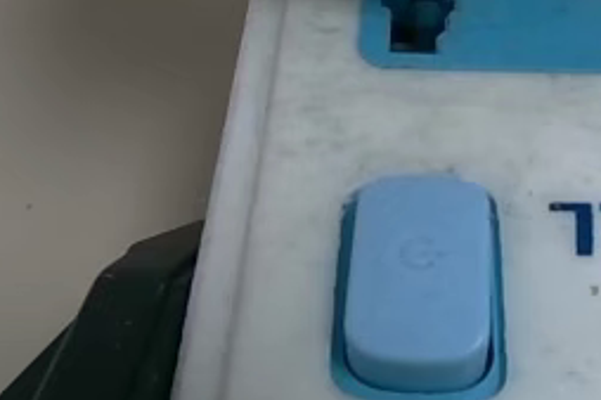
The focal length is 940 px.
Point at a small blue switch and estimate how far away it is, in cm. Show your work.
Location: (422, 263)
Opposite edges: (346, 284), (493, 284)
Span in pixels = 493 - 346 = 147 px
Real span: about 1.1 cm
Depth = focal length * real span / span in pixels = 940 * 1.1 / 147 = 7.0 cm
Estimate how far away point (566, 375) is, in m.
0.070
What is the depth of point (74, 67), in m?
0.132
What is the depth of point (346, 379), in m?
0.070
